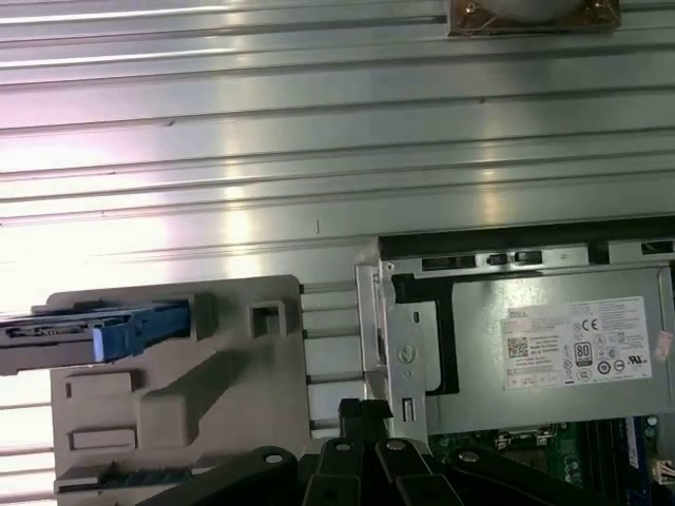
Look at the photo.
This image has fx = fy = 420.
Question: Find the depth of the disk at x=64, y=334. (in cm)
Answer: ~21.2 centimetres

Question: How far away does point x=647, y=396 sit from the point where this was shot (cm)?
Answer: ~21.4 centimetres

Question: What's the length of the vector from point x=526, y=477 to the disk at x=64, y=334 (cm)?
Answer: ~21.6 centimetres

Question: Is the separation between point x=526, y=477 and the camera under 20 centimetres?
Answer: yes

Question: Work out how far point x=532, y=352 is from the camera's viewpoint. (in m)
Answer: ~0.214 metres

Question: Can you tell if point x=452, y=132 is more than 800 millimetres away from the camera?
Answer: no

